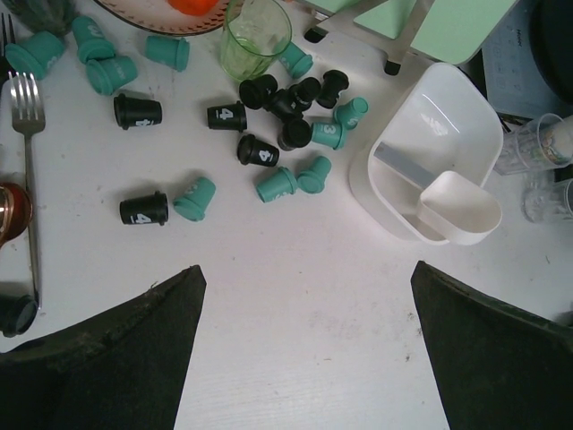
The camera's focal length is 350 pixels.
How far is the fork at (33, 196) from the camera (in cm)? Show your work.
True span: about 21.9 cm
Endpoints: (25, 73), (41, 298)
Span in pixels = sqrt((41 - 25)^2 + (298 - 73)^2) = 226 px
Distance from the camera = focal length * true span / span in pixels = 350 * 21.9 / 226 = 33.9 cm
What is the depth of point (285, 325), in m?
0.418
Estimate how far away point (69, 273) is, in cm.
34.3
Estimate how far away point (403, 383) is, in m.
0.467
